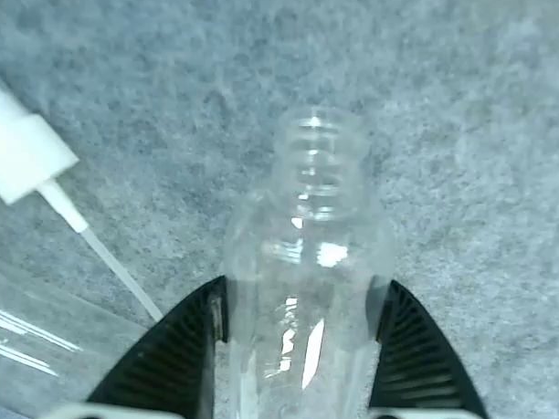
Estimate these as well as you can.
- the spot at pixel column 554, row 403 distance from lens: 15.8cm.
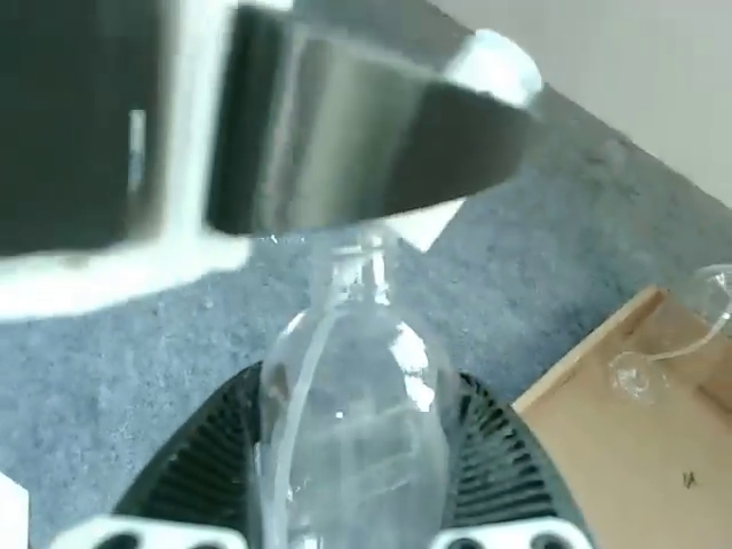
- the spot at pixel column 221, row 528 distance from lens: 7.6cm.
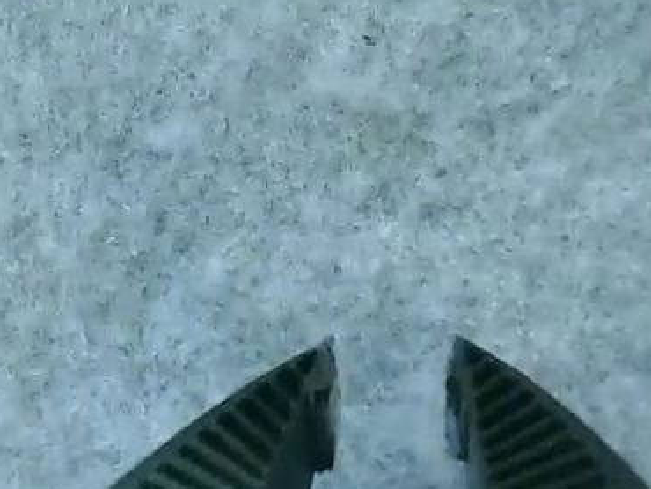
- the spot at pixel column 127, row 27 distance from lens: 14.5cm.
